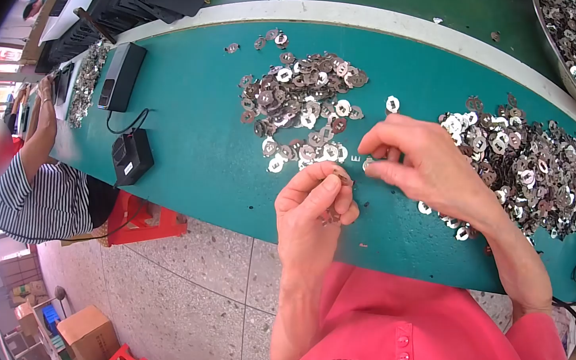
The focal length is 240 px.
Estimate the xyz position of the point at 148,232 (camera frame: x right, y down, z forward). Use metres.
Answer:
(-0.694, 0.228, 1.024)

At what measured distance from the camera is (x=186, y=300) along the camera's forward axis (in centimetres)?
132.2

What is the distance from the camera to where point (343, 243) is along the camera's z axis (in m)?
0.276

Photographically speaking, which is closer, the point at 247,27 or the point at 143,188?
the point at 247,27

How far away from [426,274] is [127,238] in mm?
1092

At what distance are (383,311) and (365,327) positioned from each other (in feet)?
0.218

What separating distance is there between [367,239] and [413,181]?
109 millimetres

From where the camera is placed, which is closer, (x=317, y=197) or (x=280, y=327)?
(x=317, y=197)

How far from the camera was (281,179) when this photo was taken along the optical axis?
296 mm

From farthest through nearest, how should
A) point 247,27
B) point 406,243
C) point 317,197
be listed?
point 247,27, point 406,243, point 317,197

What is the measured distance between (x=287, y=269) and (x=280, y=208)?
0.061 m

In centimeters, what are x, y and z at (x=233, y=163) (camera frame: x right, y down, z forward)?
(-7.2, -2.2, 31.3)

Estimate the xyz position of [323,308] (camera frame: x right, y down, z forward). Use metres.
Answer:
(0.053, 0.209, 0.352)

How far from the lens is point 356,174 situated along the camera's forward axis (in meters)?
0.269

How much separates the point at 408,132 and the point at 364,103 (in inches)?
3.95

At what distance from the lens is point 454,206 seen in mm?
159

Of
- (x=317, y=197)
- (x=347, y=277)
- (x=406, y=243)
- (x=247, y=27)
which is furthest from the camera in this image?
(x=347, y=277)

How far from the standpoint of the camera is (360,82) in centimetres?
25.9

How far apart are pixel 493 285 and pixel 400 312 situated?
0.142 m

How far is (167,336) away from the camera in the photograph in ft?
4.786

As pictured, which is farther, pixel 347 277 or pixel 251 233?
pixel 347 277

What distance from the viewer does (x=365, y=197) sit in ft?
0.877

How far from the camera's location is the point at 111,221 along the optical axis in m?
0.778
